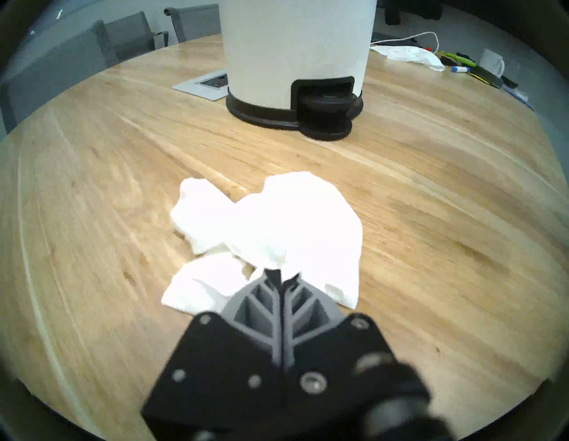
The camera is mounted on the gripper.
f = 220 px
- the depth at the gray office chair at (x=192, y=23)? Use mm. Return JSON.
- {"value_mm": 731}
